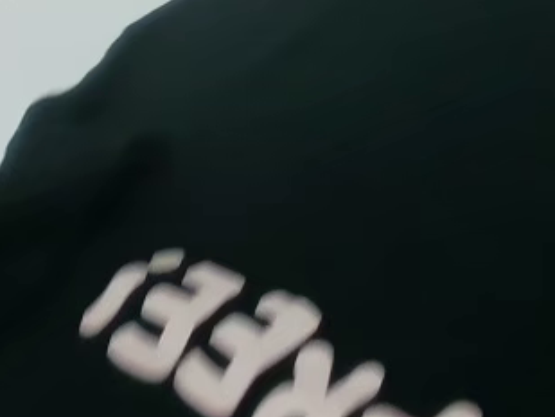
Of the two, the surface at 126,184 and the surface at 500,381, the one nearest the camera is the surface at 500,381.
Between the surface at 422,387 and the surface at 408,238, the object deeper in the scene is the surface at 408,238.
The depth at the surface at 342,275 is 0.405 m.
The distance between the lens and the surface at 372,105 is 0.484 m.
In camera coordinates, the surface at 61,270 has a depth of 0.466 m.
